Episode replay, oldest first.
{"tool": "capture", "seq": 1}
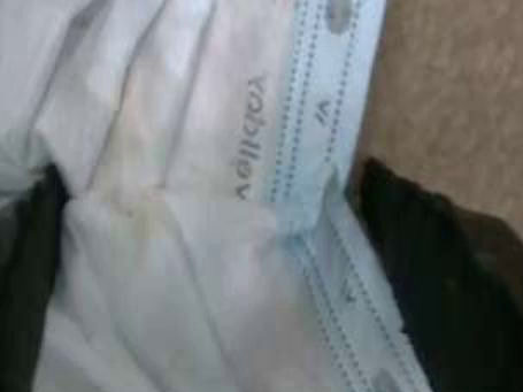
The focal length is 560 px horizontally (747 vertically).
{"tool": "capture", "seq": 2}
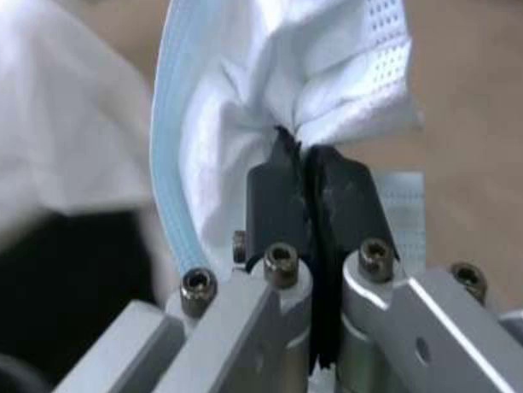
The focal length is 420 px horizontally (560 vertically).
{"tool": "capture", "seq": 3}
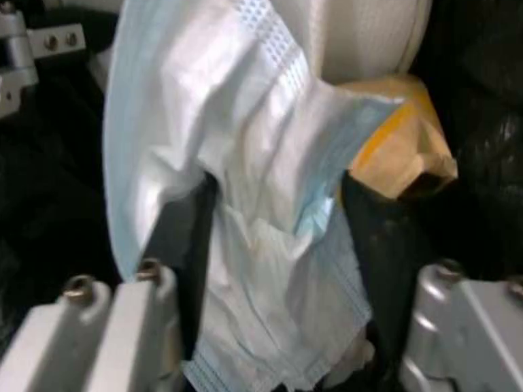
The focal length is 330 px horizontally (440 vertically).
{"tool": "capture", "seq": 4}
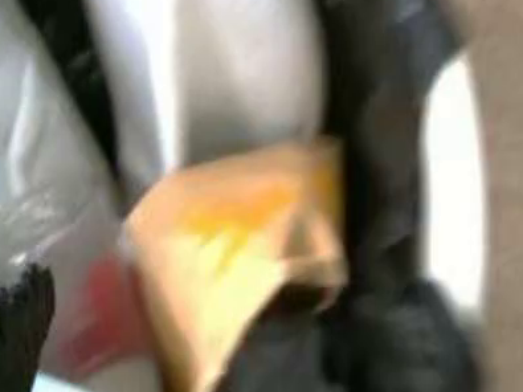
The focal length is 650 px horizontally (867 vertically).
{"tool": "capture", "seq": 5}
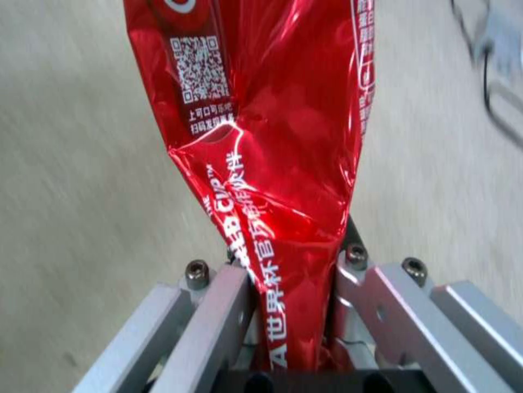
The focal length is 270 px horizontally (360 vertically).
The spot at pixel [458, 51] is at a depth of 0.853 m.
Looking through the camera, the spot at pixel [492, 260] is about 0.516 m away.
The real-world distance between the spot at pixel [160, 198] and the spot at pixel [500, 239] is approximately 0.662 m.
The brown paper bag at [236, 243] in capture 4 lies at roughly 0.227 m from the camera.
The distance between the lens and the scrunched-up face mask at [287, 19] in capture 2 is 0.126 m.
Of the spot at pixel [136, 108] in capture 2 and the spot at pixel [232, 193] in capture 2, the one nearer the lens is the spot at pixel [232, 193] in capture 2.
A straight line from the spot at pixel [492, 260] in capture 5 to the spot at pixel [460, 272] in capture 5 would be 0.098 m long.
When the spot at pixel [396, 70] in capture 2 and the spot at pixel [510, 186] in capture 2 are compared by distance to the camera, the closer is the spot at pixel [396, 70] in capture 2.
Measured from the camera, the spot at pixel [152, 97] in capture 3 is 0.116 m away.
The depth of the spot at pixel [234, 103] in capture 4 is 0.267 m.
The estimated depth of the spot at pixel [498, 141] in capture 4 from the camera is 0.556 m.
